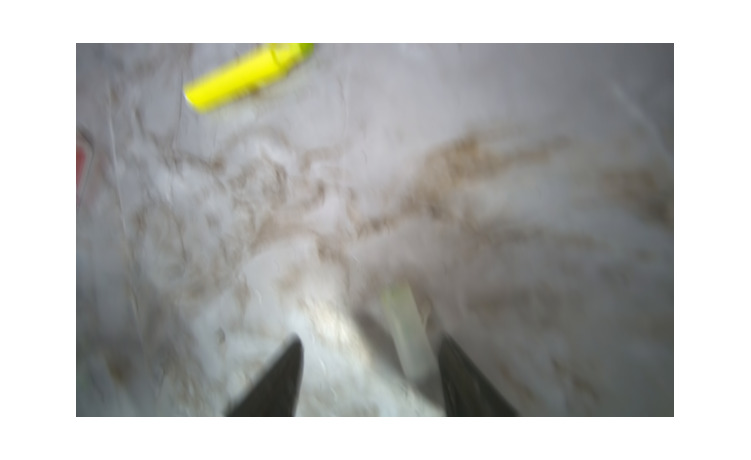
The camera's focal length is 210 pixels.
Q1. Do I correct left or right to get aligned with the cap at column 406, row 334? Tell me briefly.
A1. Right, as far as I can tell.

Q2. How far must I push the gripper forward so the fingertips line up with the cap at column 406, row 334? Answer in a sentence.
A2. It's 0.9 cm.

